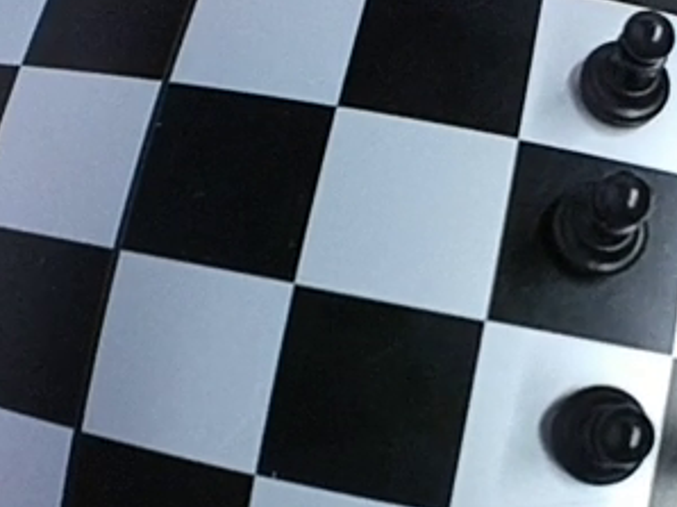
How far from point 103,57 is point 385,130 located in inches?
2.21

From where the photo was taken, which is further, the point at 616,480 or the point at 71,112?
the point at 71,112

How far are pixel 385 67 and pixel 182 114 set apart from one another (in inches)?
1.44

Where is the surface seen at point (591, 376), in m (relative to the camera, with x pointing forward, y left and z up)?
(0.119, -0.040, -0.019)

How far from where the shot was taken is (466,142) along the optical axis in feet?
0.425

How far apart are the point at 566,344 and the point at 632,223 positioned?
0.085 ft

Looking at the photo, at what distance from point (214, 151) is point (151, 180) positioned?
0.012 m

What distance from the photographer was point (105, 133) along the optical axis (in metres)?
0.138

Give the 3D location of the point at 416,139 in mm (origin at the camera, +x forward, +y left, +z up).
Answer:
(131, -13, 19)

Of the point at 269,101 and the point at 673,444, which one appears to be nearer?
the point at 673,444

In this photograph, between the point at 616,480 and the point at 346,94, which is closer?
the point at 616,480

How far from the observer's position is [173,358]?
0.127 m

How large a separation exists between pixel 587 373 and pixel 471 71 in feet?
0.182

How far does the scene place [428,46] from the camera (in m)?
0.134

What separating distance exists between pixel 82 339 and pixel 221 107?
0.153 ft

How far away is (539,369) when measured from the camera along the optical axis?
0.120m

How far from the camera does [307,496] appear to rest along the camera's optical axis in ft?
0.394

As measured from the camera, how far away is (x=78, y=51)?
0.468 ft

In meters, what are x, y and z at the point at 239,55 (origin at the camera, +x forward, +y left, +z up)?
(0.138, 0.018, 0.036)

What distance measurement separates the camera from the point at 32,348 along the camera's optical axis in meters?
0.131

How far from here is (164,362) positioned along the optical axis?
127mm
